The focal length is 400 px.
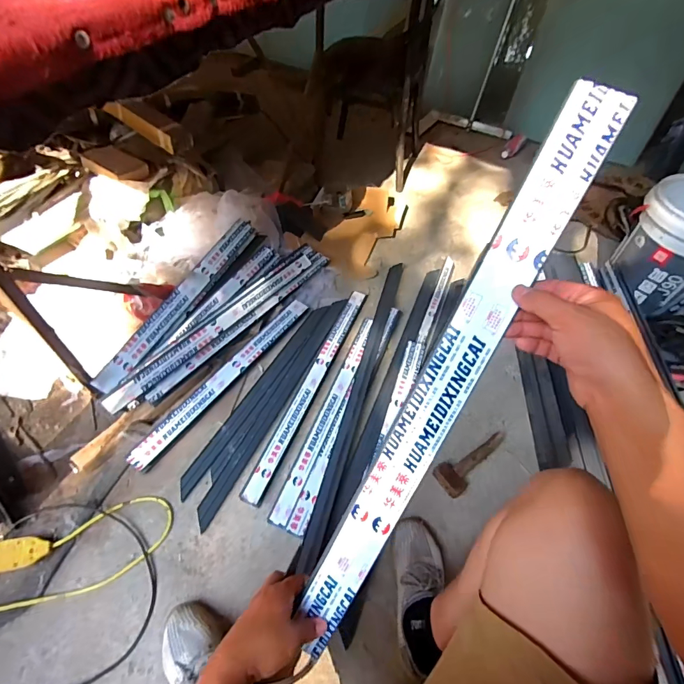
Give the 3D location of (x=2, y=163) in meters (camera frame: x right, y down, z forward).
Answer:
(-1.042, -0.549, 1.226)

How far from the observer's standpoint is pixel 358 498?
1.622 ft

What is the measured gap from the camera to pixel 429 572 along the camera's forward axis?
0.803 m

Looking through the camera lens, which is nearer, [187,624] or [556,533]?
[556,533]

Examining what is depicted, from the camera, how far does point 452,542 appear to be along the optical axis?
90.0 cm

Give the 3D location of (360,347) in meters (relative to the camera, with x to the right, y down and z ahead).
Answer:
(0.056, 0.016, 1.193)

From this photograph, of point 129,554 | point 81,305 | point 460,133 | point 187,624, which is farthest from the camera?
point 460,133

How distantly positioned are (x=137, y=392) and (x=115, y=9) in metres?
0.759

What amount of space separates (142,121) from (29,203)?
459 millimetres

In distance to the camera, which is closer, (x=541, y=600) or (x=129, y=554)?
(x=541, y=600)

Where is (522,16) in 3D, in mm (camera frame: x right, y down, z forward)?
(903, -1629, 2004)

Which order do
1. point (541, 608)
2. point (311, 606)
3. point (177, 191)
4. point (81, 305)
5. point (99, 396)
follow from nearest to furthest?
point (541, 608) < point (311, 606) < point (99, 396) < point (81, 305) < point (177, 191)

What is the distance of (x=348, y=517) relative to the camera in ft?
1.649

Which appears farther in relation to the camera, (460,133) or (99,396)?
(460,133)

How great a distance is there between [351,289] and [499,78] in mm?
1545

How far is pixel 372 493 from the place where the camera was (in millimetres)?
488

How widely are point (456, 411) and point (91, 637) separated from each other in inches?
33.82

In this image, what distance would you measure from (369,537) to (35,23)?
72.6 cm

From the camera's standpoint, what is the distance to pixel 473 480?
100.6 cm

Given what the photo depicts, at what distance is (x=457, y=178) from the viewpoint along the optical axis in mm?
1852

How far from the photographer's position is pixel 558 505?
1.536 feet

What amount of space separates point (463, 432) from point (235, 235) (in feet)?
3.007

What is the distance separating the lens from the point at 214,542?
0.884 m
